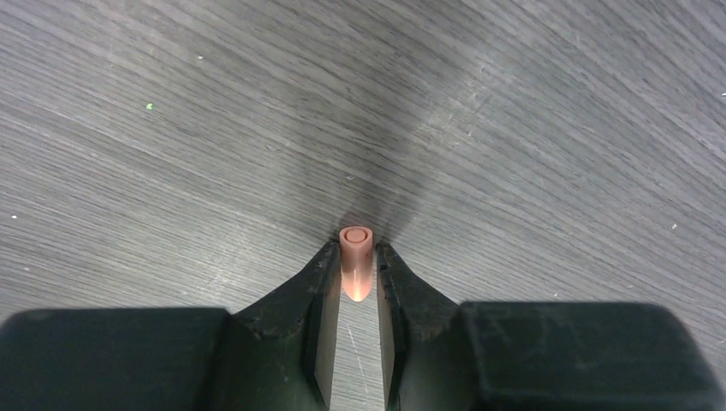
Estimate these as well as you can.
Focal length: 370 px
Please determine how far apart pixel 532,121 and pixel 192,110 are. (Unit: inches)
Around 4.2 in
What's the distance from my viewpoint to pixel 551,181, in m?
Around 0.130 m
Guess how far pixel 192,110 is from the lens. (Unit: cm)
Around 11.4 cm
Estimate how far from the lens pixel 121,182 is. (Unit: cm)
Around 13.0 cm
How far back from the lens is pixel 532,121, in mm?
Around 117 mm
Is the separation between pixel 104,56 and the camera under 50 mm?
No
